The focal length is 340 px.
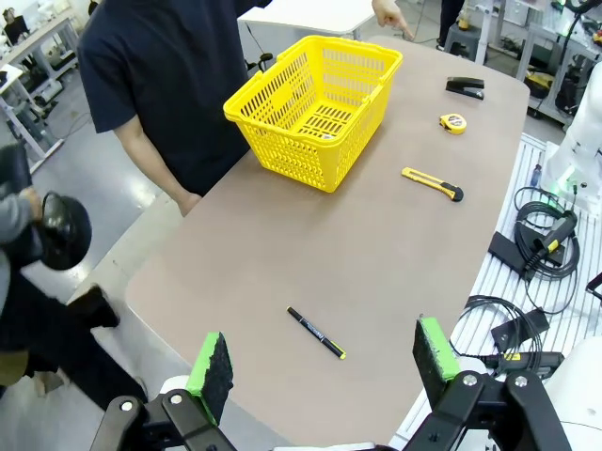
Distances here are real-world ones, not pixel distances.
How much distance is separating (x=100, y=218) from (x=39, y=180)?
3.580 ft

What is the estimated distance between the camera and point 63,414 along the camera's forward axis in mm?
1297

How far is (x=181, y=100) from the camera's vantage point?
0.731 meters

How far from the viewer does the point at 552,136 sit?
1.861 meters

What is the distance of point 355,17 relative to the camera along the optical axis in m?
1.227

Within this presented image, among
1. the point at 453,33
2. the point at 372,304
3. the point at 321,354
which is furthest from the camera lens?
the point at 453,33

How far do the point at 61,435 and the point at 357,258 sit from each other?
1.815 m

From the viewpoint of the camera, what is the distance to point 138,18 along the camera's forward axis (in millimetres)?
568

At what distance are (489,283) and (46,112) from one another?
14.496ft

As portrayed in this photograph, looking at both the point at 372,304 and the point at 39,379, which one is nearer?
the point at 372,304

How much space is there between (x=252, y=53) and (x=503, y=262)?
2.749 m

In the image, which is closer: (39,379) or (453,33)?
(39,379)

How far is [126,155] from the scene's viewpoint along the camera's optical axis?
2.296 metres

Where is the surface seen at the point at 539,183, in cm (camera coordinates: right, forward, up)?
(71.2, 83.1, 13.6)

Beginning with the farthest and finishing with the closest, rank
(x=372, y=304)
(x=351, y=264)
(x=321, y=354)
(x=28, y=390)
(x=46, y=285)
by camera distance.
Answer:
(x=46, y=285), (x=28, y=390), (x=351, y=264), (x=372, y=304), (x=321, y=354)

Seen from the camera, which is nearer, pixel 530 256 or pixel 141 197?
pixel 530 256

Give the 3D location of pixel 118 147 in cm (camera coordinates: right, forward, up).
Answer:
(-143.8, 237.8, 65.2)

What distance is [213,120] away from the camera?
825 mm

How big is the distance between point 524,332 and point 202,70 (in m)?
0.959

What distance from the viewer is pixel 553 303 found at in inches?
25.72

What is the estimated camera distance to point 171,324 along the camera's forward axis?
60.8cm

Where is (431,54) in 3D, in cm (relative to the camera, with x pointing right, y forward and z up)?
(45.0, 99.8, 60.0)

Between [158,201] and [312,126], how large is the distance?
1.436m
